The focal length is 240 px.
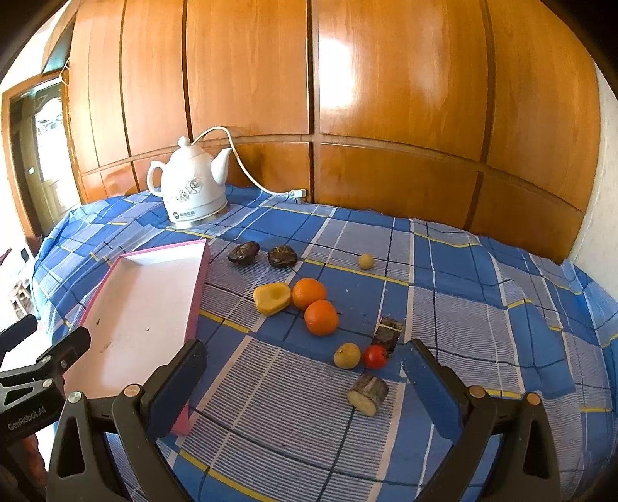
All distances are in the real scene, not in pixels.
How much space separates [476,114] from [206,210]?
60.7 cm

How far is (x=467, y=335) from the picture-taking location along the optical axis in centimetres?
24.1

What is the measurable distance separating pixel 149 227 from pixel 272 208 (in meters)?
0.30

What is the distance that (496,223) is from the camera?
41.2 centimetres

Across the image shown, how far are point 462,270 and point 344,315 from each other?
9.23 inches

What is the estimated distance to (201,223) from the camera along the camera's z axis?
47.1cm

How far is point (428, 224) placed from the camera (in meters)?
0.45

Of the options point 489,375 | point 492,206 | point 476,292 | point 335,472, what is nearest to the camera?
point 335,472

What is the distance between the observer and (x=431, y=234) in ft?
1.39

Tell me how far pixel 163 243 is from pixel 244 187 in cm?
28.2

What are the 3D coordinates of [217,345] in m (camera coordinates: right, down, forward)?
(-0.096, 0.083, 0.240)

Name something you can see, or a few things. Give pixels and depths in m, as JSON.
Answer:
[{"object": "small red tomato", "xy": [375, 356], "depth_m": 0.210}, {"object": "pink-rimmed white tray", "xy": [201, 278], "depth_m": 0.304}, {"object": "white floral electric kettle", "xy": [191, 193], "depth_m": 0.427}]

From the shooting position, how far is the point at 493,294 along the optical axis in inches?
11.44

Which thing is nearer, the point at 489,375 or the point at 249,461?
the point at 249,461

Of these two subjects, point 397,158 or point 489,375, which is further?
point 397,158

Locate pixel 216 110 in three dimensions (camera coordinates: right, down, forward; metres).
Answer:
(-0.231, -0.418, 0.489)

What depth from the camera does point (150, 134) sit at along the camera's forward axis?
1.932 feet

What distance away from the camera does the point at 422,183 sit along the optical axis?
17.45 inches
